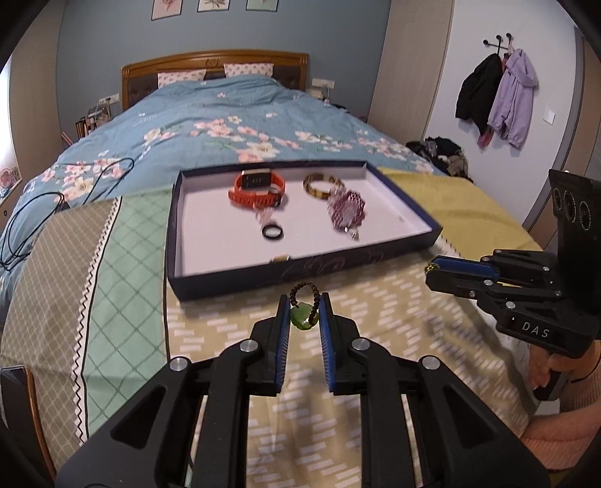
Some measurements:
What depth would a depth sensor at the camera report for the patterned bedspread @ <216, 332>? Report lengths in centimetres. 15.5 cm
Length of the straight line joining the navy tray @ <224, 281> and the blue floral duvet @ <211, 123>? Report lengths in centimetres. 71.9 cm
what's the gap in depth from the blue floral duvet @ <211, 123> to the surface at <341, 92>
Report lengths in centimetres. 144.4 cm
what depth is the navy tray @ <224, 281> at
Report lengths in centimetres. 16.9 cm
